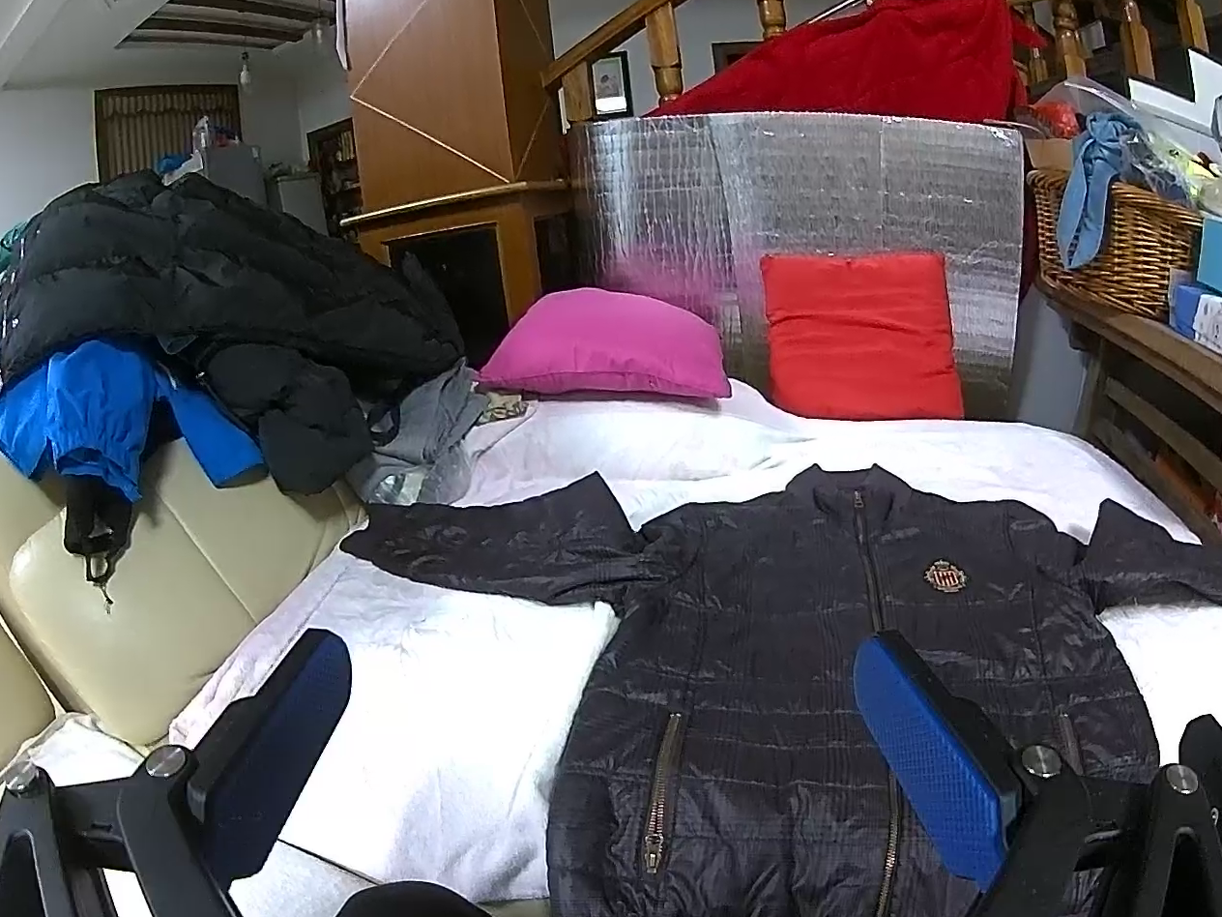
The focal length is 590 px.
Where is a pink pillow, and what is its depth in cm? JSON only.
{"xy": [588, 337], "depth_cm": 89.0}
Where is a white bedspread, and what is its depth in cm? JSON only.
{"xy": [432, 782], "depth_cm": 41.6}
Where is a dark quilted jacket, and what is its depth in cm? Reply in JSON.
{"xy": [738, 852], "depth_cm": 32.2}
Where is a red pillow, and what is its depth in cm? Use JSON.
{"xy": [861, 340], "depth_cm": 101.5}
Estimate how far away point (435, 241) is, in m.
1.09
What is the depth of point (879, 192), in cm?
101.0
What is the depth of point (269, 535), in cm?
67.2
